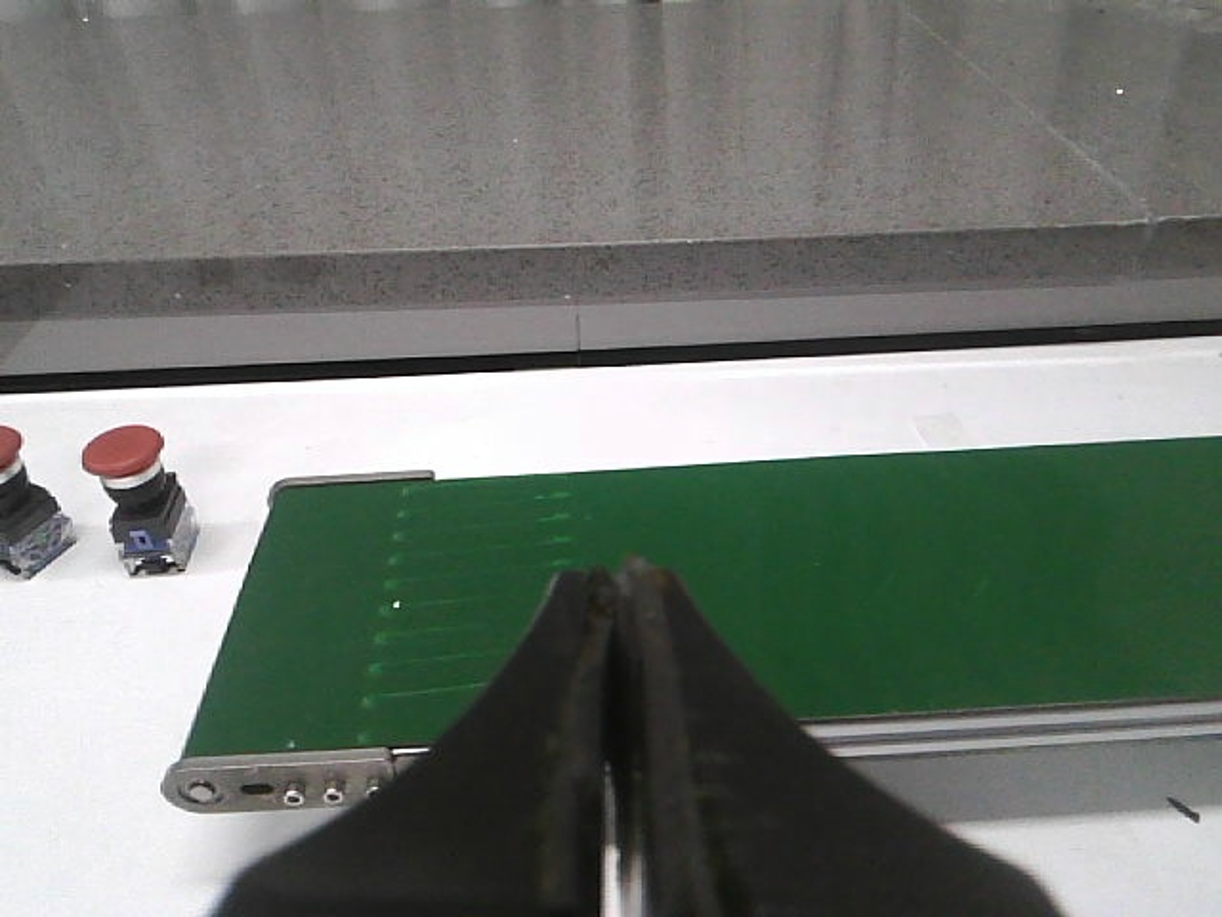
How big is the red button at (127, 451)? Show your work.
Real size: about 3.6 cm
Opposite edges: (84, 451), (159, 451)
Size in pixels = 159 - 84 = 75 px
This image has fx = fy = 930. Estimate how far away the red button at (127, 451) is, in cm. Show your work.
Depth = focal length * real size / size in pixels = 930 * 3.6 / 75 = 44.6 cm
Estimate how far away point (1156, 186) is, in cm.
65.0
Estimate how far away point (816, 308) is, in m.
0.64
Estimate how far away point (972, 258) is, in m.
0.62
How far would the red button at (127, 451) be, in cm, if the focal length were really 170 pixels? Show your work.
Depth = focal length * real size / size in pixels = 170 * 3.6 / 75 = 8.2 cm
